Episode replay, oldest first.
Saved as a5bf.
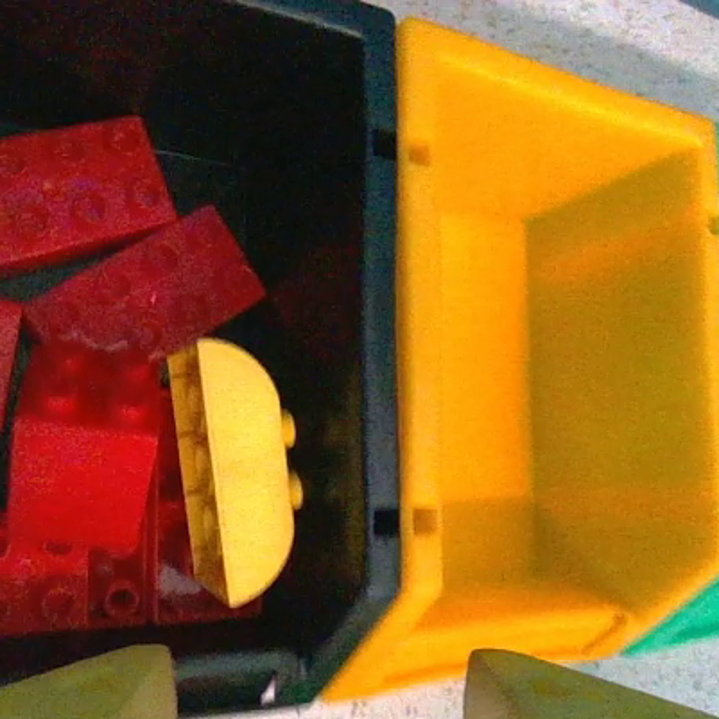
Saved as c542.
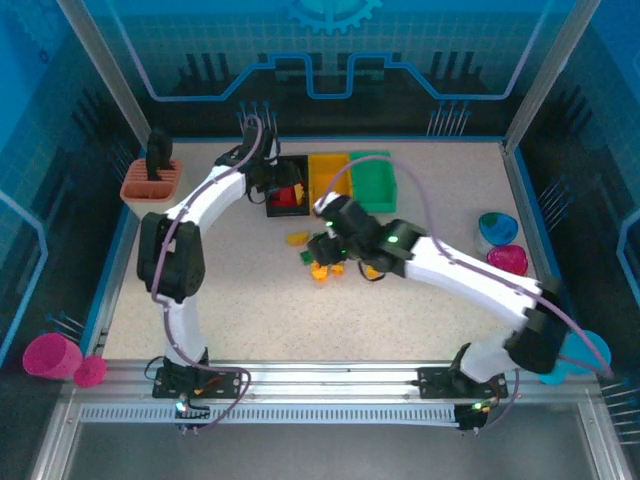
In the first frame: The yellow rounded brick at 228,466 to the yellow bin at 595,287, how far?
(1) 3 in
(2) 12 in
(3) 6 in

(3)

